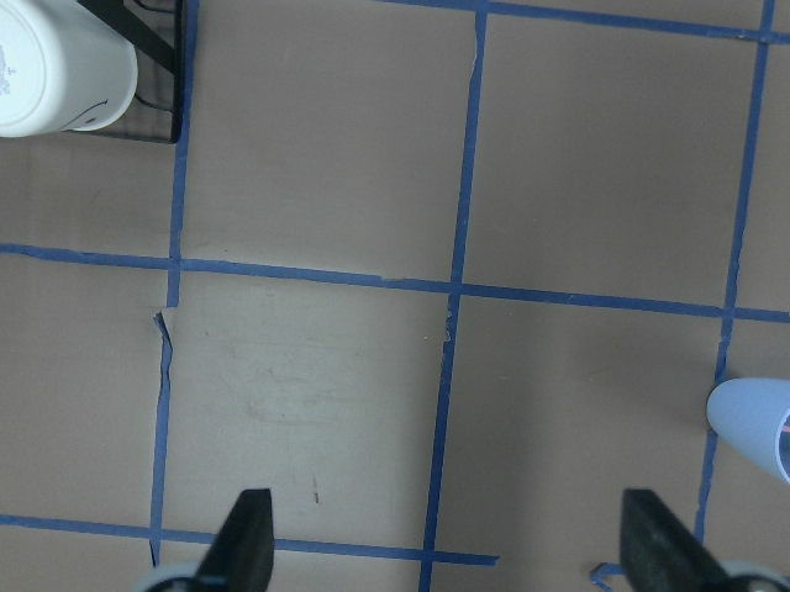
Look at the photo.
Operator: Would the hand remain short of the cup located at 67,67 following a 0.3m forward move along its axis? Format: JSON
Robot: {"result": false}
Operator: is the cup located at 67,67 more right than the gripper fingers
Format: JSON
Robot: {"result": false}
